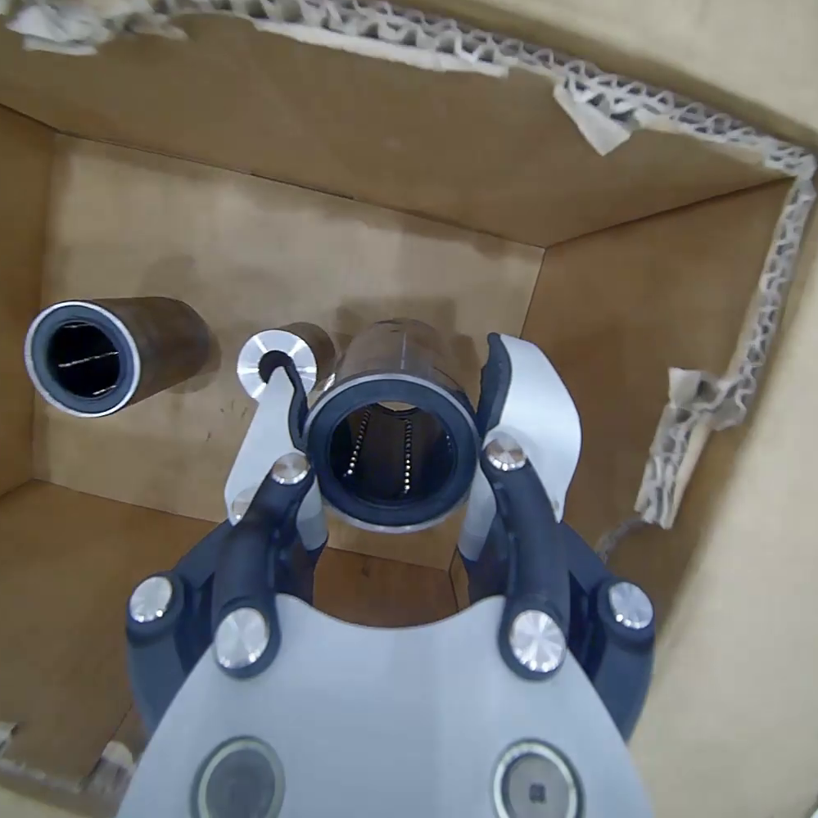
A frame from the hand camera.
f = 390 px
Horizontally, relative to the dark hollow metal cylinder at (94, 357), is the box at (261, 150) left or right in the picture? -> right
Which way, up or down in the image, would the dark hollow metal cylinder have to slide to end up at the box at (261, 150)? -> up
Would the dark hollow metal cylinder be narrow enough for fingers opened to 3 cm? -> nope
